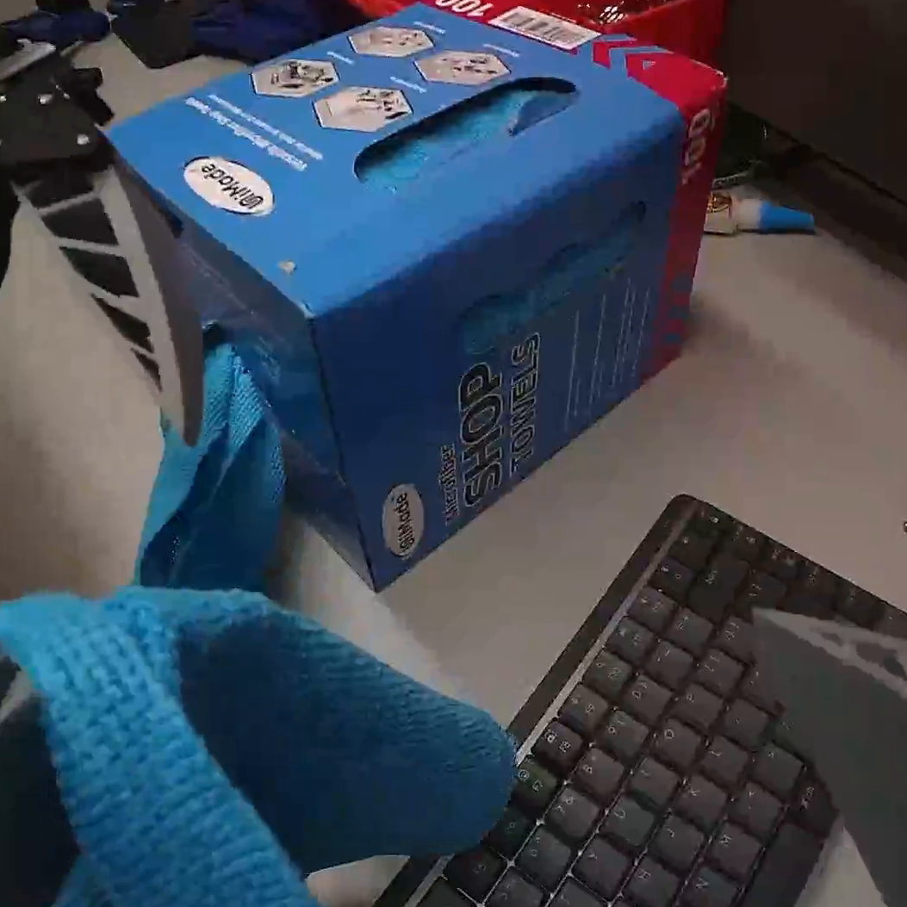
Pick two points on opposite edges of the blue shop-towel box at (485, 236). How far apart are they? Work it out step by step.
Actual size: about 24.4 cm
Edge pixels: (371, 24), (588, 428)
Size in pixels = sqrt((588 - 371)^2 + (428 - 24)^2) = 459 px
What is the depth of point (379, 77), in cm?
39.0
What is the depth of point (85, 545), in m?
0.43
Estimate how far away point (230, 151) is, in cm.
35.1
